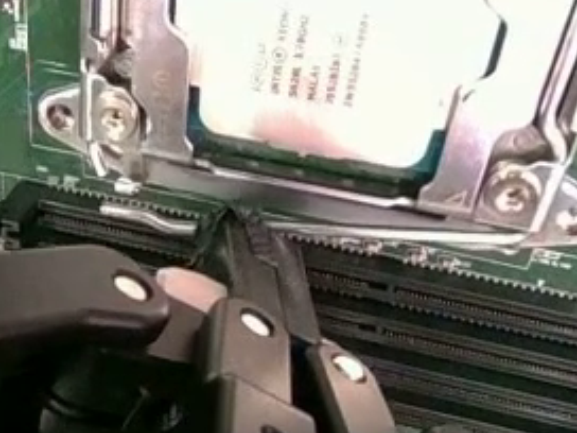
(1) Camera distance of the point at (266, 383)?
Options: 6 centimetres | 11 centimetres
Solution: 11 centimetres
(2) Please report the distance between the lens and the point at (351, 260).
Options: 17 centimetres | 28 centimetres
Solution: 17 centimetres
(3) What depth would a depth sensor at the camera report for the point at (202, 223)?
Options: 4 centimetres | 8 centimetres | 17 centimetres
Solution: 17 centimetres
(4) So how far away from us is the point at (567, 30) in this picture?
Options: 6 centimetres | 3 centimetres | 13 centimetres | 29 centimetres
Solution: 13 centimetres
